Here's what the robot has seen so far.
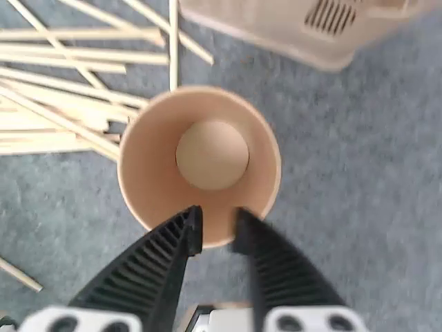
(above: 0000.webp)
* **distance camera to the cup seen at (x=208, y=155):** 0.241 m
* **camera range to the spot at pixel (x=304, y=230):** 0.254 m
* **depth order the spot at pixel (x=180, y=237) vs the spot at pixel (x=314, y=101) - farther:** the spot at pixel (x=314, y=101)
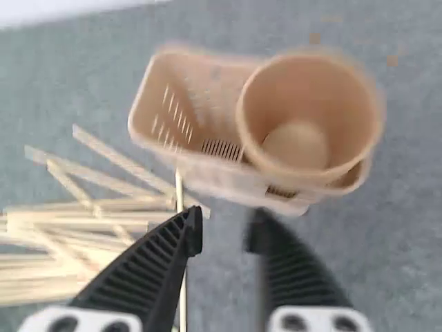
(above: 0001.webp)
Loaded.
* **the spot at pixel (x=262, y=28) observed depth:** 0.396 m
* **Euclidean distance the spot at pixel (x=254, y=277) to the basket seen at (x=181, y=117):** 0.175 m
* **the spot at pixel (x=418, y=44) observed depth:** 0.377 m
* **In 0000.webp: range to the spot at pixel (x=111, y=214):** 0.259 m
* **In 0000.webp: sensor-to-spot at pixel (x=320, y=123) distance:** 0.245 m
